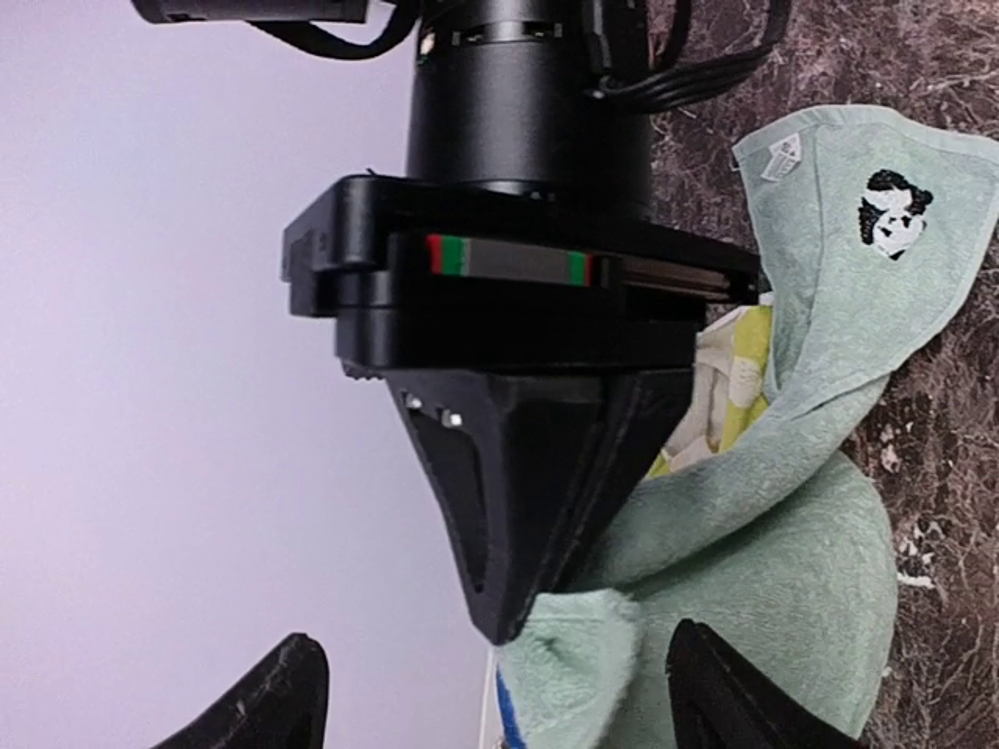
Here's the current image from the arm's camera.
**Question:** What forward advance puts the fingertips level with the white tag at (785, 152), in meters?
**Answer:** Approx. 0.318 m.

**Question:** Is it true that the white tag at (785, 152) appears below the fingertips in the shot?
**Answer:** No.

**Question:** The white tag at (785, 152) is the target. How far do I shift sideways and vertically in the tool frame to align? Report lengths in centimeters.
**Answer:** Shift 22.3 cm right and 10.5 cm up.

